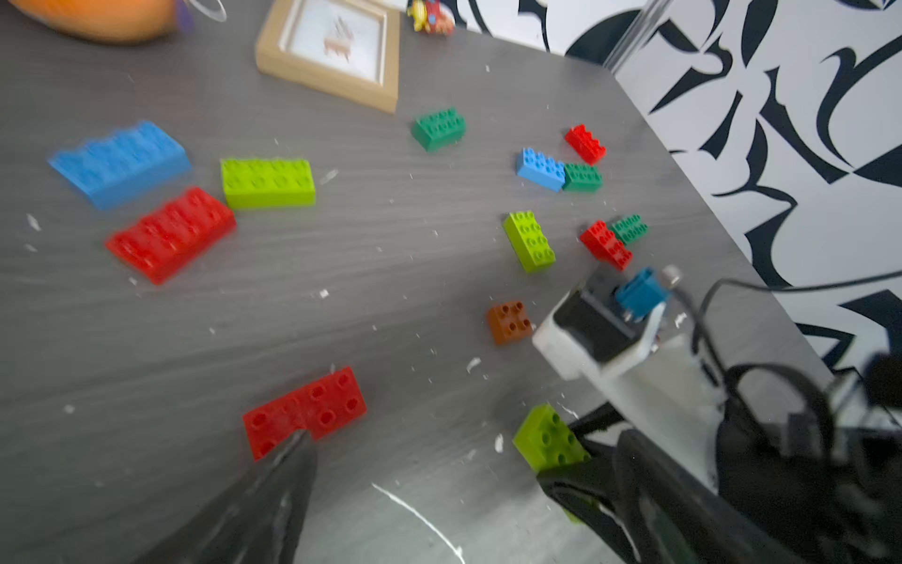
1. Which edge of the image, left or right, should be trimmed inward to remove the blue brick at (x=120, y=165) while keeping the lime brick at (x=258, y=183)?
left
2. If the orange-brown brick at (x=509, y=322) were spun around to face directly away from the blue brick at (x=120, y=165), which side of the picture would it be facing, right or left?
right
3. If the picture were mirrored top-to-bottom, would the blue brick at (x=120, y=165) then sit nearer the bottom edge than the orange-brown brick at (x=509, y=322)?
yes
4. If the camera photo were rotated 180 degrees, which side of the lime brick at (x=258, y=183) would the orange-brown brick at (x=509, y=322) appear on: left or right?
left
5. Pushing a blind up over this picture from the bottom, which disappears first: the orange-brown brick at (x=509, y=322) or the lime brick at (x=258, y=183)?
the orange-brown brick
